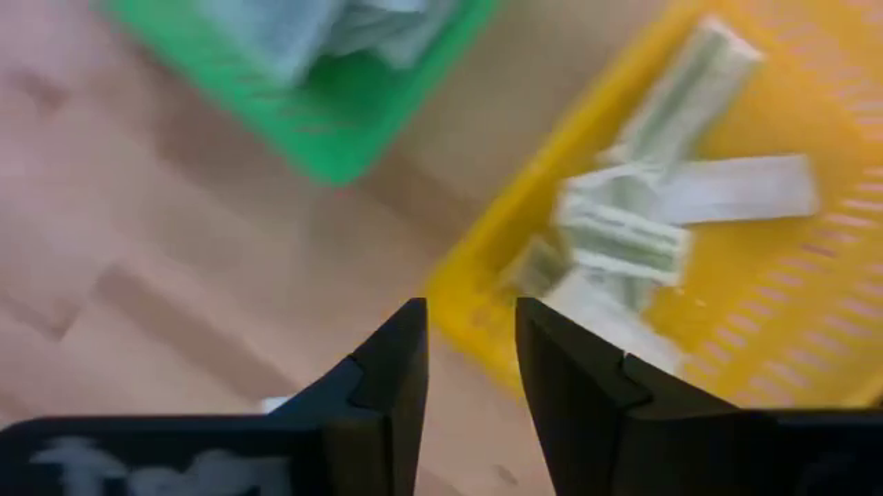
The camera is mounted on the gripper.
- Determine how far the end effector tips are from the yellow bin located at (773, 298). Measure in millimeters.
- 121 millimeters in a straight line.
